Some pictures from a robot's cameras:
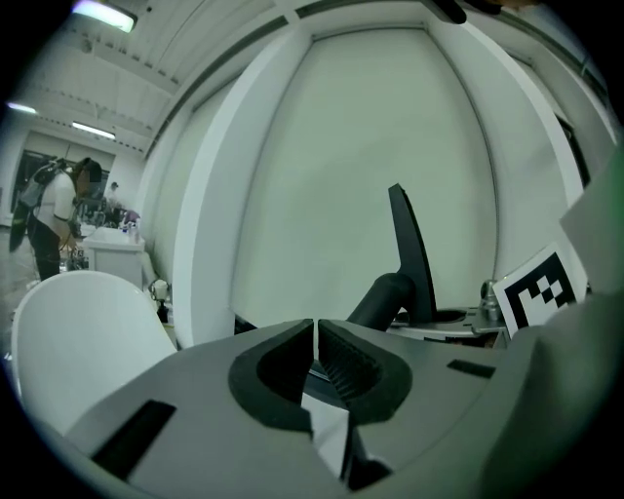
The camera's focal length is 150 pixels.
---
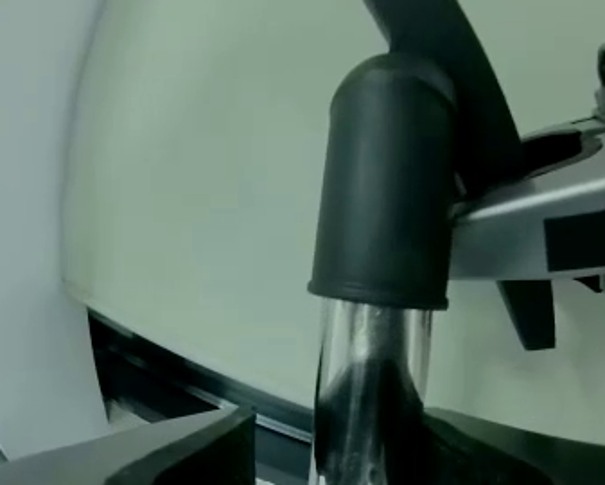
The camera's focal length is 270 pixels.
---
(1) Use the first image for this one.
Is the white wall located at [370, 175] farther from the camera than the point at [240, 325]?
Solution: No
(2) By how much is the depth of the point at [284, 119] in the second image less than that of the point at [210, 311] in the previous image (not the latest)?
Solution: 26.4 cm
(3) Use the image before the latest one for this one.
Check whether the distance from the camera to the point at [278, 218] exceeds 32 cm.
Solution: Yes
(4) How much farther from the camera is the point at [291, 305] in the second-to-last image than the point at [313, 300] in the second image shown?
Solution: 22.9 cm
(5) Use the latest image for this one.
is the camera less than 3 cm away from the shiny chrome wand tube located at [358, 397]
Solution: No
